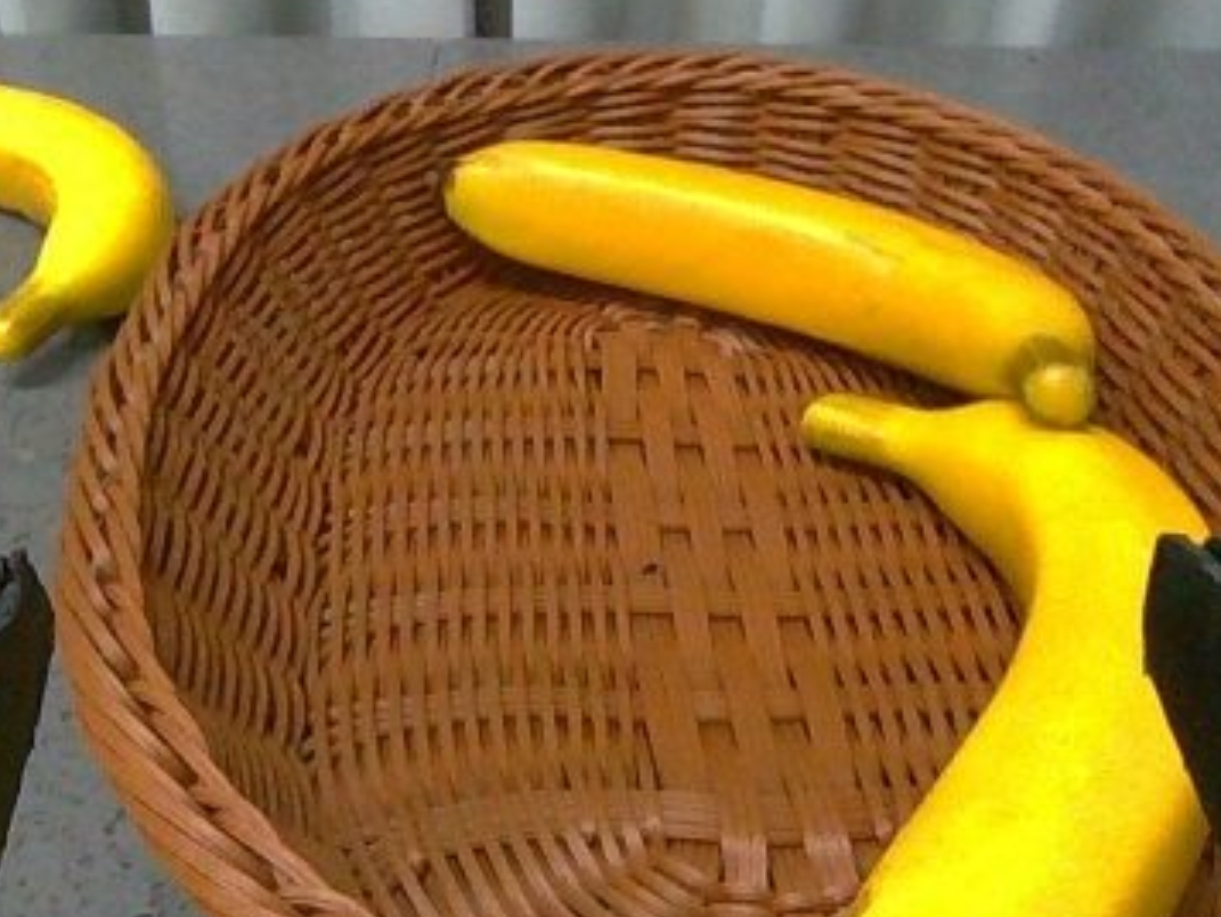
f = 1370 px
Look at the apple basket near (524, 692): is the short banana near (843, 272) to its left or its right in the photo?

right

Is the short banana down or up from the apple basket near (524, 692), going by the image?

up

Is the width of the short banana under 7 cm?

yep

